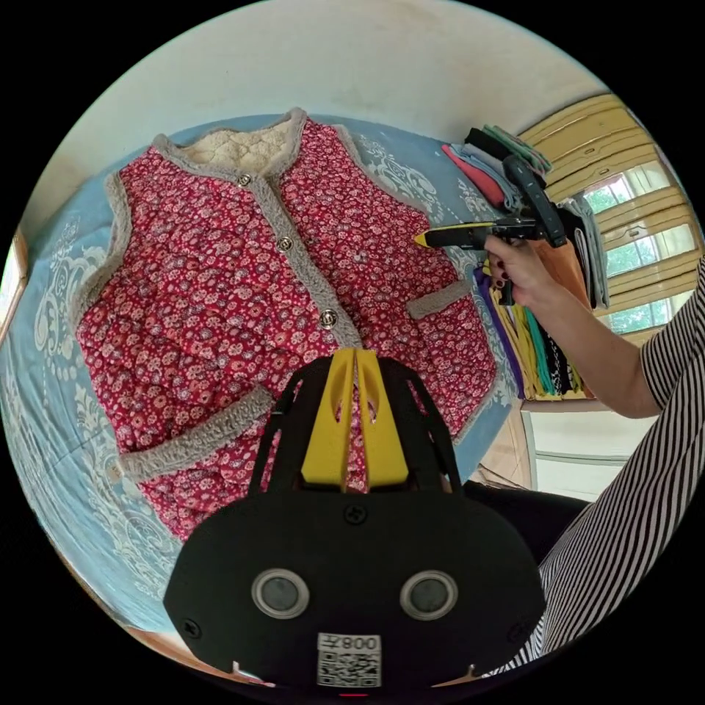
> Does this frame include the patterned cotton jacket? Write 1 for yes and 0 for no.
1
> Is the spot at pixel (438, 296) out past 6.4 inches from the camera? Write 1 for yes and 0 for no.
1
